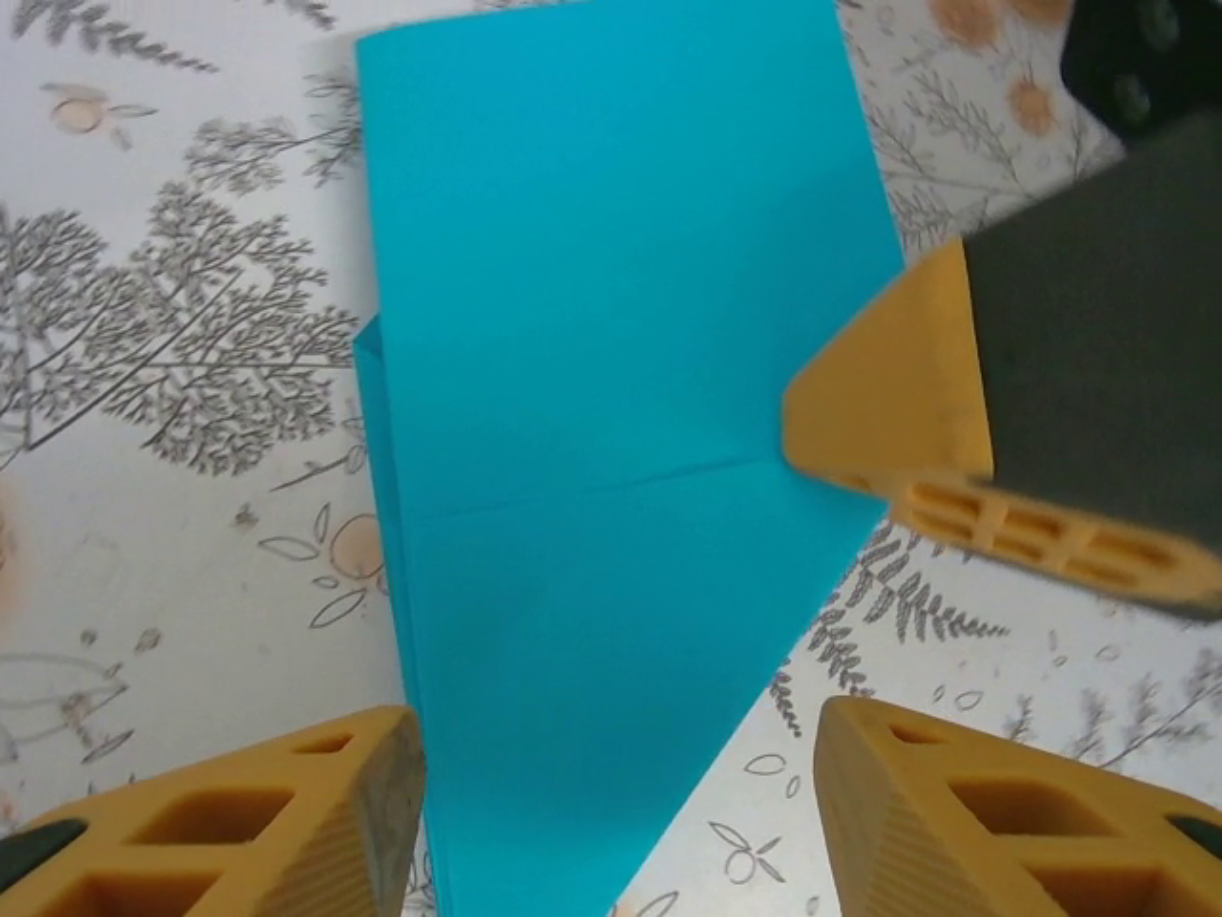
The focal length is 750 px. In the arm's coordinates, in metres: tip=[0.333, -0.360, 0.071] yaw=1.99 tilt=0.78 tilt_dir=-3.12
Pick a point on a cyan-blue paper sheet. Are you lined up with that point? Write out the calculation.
Cyan-blue paper sheet: at (631, 205)
Going straight down, the gripper lands at: (544, 721)
Gap right in the image ≈ 0.015 m
Gap up in the image ≈ 0.095 m
Image right, in the arm's axes = (cos(yaw), sin(yaw)) = (cos(1.99), sin(1.99)) = (-0.407, 0.913)
Image up, in the arm's axes = (-sin(yaw), cos(yaw)) = (-0.913, -0.407)
Move = gap right × image right + gap up × image up = 0.015 × (-0.407, 0.913) + 0.095 × (-0.913, -0.407) = (-0.093, -0.025) m
New position = tip + move = (0.333, -0.360) + (-0.093, -0.025) = (0.240, -0.385) m
Length of the move = √((-0.093)² + (-0.025)²) = 0.096 m
Lined up (within 0.02 m)? 0.096 ≥ 0.02, so no
